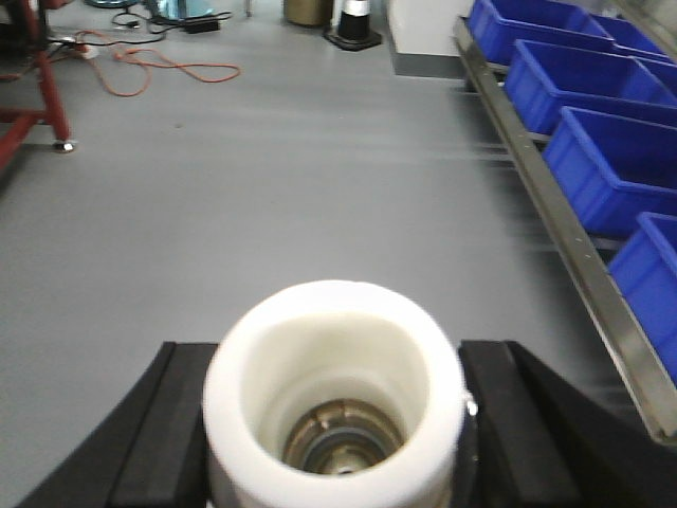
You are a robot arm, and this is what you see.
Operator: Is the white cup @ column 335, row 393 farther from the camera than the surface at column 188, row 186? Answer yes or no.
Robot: No.
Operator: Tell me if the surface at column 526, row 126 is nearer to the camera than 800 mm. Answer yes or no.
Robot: No.
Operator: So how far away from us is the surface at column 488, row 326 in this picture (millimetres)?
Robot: About 1554 mm.
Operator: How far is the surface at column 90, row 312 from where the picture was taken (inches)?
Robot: 57.4 in, roughly.
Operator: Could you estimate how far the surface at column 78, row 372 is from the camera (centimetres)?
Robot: I'd estimate 133.5 cm.
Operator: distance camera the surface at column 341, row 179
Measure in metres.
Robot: 1.968 m, roughly.
